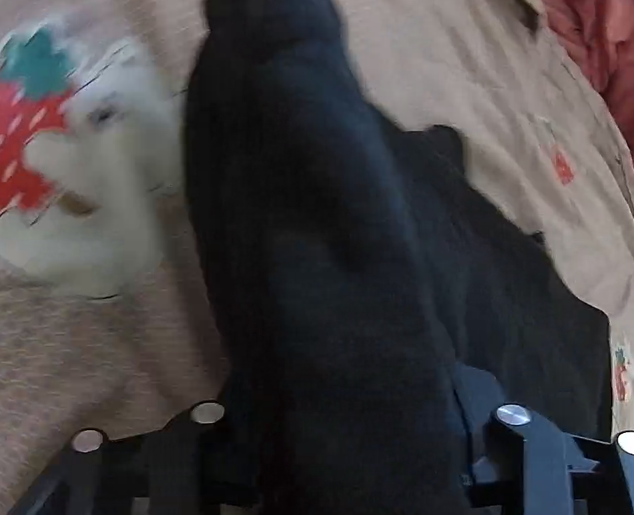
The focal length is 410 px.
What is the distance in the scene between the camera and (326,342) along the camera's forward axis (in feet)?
0.25

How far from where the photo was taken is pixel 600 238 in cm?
40.2

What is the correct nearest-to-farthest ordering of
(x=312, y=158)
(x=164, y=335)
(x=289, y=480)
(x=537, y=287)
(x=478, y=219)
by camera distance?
1. (x=289, y=480)
2. (x=312, y=158)
3. (x=164, y=335)
4. (x=478, y=219)
5. (x=537, y=287)

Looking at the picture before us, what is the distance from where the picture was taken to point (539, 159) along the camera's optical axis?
30.3 cm

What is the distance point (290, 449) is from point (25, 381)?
0.261ft

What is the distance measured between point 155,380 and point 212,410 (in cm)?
4.1

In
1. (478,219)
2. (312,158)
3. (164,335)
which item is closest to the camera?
(312,158)

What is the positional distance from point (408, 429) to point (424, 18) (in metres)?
0.26

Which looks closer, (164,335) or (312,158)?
(312,158)

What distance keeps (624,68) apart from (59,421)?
0.69 metres

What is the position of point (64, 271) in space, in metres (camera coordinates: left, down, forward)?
(0.074, 0.005, 0.104)

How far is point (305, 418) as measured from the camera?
7.1cm

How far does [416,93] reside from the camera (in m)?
0.21

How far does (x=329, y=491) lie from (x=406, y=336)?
0.111 ft

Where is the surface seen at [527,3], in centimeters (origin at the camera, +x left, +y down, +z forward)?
(-21.1, -26.2, 32.3)

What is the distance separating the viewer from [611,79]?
457 mm

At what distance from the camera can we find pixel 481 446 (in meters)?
0.07

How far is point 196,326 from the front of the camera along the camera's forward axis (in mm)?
128

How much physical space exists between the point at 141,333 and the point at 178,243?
0.103 feet

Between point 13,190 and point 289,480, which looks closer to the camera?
point 289,480

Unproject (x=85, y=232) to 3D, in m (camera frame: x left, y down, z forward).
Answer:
(0.070, -0.007, 0.110)

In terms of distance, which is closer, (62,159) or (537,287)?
(62,159)

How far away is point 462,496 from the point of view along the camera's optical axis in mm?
62
